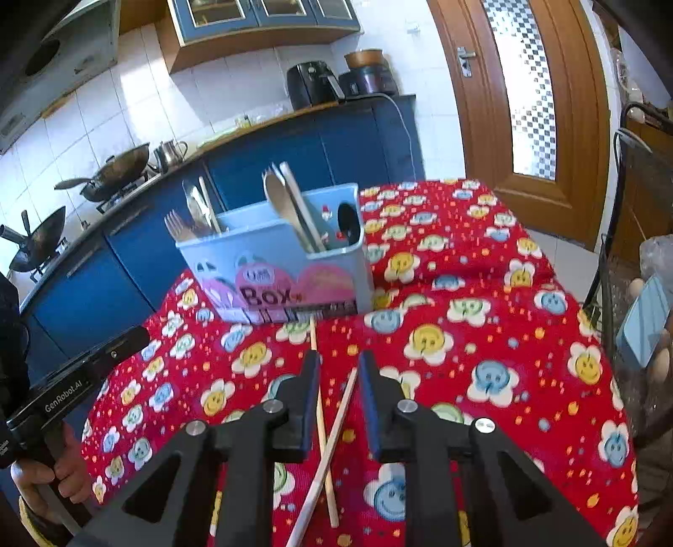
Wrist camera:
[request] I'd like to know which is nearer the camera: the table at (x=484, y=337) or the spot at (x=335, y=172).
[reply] table at (x=484, y=337)
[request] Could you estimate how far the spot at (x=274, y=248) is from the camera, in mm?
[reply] 206
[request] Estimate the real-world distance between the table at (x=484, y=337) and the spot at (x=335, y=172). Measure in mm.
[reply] 1006
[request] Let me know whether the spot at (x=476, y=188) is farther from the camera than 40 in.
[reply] no
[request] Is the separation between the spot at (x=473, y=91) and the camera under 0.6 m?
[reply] no
